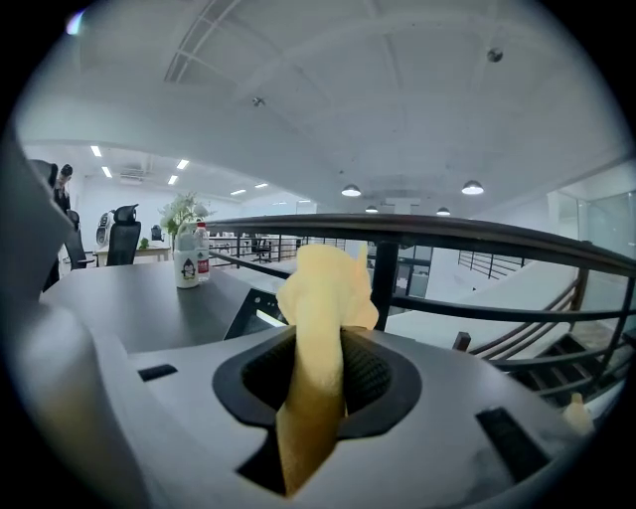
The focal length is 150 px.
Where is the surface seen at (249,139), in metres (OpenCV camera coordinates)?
(-1.440, -2.290, 2.504)

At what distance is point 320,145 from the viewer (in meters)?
3.431

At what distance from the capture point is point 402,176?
4.266m

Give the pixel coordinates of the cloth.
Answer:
[320, 318]

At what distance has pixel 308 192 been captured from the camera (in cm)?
440.3

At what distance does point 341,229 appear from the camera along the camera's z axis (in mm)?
434

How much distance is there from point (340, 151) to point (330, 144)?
0.360 m

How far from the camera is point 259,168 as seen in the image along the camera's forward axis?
296.5 cm

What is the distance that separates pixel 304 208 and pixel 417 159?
13.934 ft

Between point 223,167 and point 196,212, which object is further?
point 223,167

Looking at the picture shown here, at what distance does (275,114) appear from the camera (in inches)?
101.39

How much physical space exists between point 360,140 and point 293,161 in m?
1.748

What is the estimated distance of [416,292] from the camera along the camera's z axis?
6464 millimetres

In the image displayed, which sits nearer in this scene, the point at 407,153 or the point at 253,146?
the point at 253,146

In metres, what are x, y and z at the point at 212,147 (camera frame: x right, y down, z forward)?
(-1.974, -1.895, 2.071)

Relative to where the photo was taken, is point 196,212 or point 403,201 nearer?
point 196,212

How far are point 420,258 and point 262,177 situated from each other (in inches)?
288.75

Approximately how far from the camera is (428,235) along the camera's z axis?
12.54 inches
